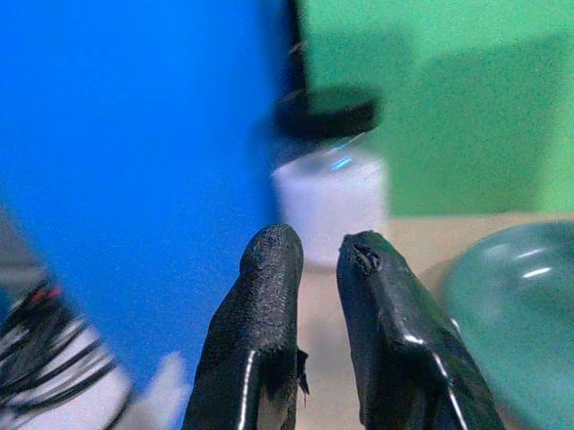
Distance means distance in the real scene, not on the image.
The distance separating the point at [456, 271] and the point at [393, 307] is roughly 25.6 cm.
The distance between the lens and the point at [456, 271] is 29.1 cm.
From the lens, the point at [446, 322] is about 6.6 cm away.
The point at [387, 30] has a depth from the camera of 34.6 cm.
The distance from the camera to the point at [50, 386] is 30.0 cm.
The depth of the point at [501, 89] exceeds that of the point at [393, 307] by 28.9 cm.
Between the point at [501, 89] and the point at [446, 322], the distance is 36.6 cm.
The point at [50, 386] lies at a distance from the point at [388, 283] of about 34.2 cm.
